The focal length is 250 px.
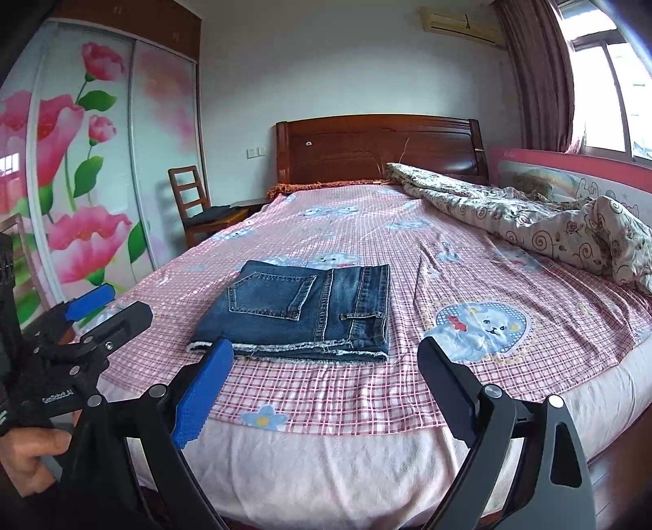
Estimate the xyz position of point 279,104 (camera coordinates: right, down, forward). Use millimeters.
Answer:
(-404, -1464, 1796)

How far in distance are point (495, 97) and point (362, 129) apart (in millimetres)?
1422

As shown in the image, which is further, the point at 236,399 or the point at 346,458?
the point at 236,399

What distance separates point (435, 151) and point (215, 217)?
1.762m

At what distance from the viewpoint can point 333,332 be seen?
29.6cm

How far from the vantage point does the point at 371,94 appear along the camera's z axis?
1709mm

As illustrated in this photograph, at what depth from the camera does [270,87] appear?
1.731 metres

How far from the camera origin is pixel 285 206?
1315mm

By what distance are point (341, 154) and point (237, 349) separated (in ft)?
6.230

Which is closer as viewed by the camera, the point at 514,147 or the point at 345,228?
the point at 345,228

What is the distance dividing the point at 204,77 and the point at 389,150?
6.342ft

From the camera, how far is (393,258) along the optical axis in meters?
0.581

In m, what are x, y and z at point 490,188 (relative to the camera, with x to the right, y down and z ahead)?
(0.991, -0.513, 1.231)

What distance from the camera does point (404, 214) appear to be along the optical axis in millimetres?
959

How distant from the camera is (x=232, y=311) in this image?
1.155ft

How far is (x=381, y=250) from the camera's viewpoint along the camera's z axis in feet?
2.063

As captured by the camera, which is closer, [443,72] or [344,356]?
[344,356]

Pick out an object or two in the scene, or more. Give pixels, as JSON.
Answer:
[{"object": "flowered wardrobe", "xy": [82, 163]}]
